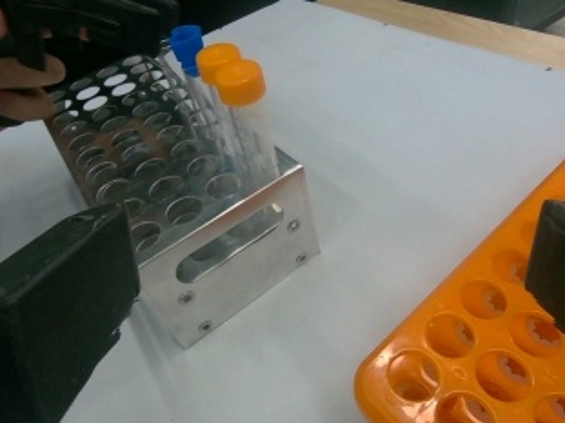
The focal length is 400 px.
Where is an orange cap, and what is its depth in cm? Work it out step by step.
Pixel: (240, 84)
Edges: (219, 87), (261, 78)
Size in the image = √((261 − 219)² + (87 − 78)²) = 43 px
Actual size ≈ 1.8 cm
Depth = focal length × actual size ÷ size in the image = 400 × 1.8 ÷ 43 = 16.7 cm
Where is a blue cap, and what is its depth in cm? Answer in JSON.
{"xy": [186, 42], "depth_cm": 20.0}
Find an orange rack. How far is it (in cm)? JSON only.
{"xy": [475, 371], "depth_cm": 14.5}
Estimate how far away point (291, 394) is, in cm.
19.9
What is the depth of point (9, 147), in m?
0.42
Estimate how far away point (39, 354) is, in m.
0.06
